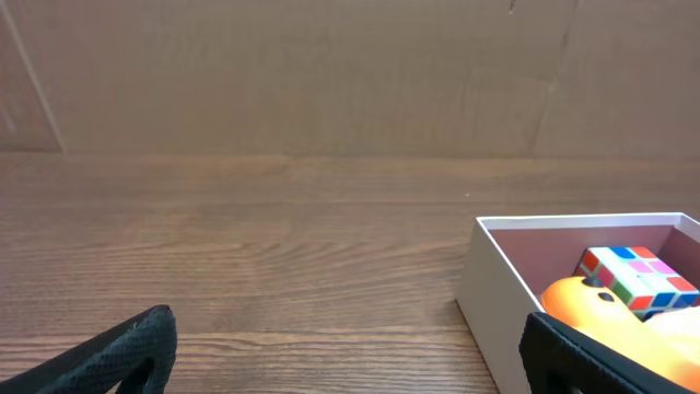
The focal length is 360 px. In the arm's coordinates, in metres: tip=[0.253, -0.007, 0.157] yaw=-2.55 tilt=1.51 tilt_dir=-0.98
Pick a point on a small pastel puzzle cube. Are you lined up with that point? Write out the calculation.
Small pastel puzzle cube: at (654, 291)
Spot straight below the gripper: below the image
Offset right in the image ≈ 0.240 m
Offset up in the image ≈ 0.134 m
Image right, in the arm's axes = (cos(yaw), sin(yaw)) = (cos(-2.55), sin(-2.55)) = (-0.830, -0.558)
Image up, in the arm's axes = (-sin(yaw), cos(yaw)) = (0.558, -0.830)
Move = offset right × image right + offset up × image up = 0.240 × (-0.830, -0.558) + 0.134 × (0.558, -0.830) = (-0.124, -0.245) m
New position = tip + move = (0.253, -0.007) + (-0.124, -0.245) = (0.129, -0.252) m
Length of the move = √((-0.124)² + (-0.245)²) = 0.275 m
Lined up (within 0.02 m)? 0.275 ≥ 0.02, so no
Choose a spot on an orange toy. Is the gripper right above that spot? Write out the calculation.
Orange toy: at (580, 302)
Spot straight below the gripper: below the image
Offset right in the image ≈ 0.167 m
Offset up in the image ≈ 0.113 m
Image right, in the arm's axes = (cos(yaw), sin(yaw)) = (cos(-2.55), sin(-2.55)) = (-0.830, -0.558)
Image up, in the arm's axes = (-sin(yaw), cos(yaw)) = (0.558, -0.830)
Move = offset right × image right + offset up × image up = 0.167 × (-0.830, -0.558) + 0.113 × (0.558, -0.830) = (-0.076, -0.187) m
New position = tip + move = (0.253, -0.007) + (-0.076, -0.187) = (0.177, -0.194) m
Length of the move = √((-0.076)² + (-0.187)²) = 0.202 m
Lined up (within 0.02 m)? 0.202 ≥ 0.02, so no
